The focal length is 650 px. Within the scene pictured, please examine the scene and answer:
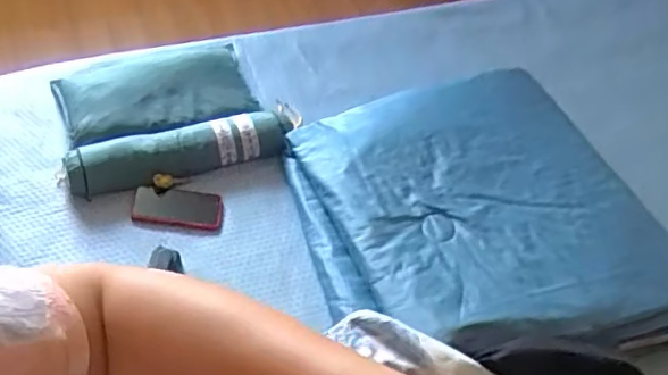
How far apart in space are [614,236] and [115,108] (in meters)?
0.902

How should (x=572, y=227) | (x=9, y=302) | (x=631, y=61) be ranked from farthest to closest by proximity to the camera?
1. (x=631, y=61)
2. (x=572, y=227)
3. (x=9, y=302)

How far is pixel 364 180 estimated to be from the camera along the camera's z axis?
1175 millimetres

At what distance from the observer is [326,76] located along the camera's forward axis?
4.732 ft

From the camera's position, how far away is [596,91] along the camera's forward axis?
1.622 m

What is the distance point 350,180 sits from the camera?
46.31 inches

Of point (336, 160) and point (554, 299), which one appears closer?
point (554, 299)

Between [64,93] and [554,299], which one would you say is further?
[64,93]

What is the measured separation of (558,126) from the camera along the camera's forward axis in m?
1.286

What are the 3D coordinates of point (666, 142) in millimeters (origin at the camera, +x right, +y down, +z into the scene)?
(676, -86, 1587)

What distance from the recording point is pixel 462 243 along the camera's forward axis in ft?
3.669

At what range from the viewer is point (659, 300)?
42.83 inches

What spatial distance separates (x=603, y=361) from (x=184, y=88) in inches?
34.11

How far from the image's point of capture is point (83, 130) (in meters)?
1.220

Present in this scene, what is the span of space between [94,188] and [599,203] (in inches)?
34.24

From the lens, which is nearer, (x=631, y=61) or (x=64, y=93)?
(x=64, y=93)

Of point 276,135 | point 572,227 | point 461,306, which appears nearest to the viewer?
point 461,306

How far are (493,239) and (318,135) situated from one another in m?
0.357

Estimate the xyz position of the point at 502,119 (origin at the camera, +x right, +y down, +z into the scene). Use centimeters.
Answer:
(28.7, -11.7, 128.6)

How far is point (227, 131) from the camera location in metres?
1.268

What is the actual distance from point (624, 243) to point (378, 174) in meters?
0.391

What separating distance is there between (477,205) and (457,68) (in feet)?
1.600

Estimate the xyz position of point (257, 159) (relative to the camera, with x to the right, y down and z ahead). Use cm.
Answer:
(-15.4, -5.3, 126.1)
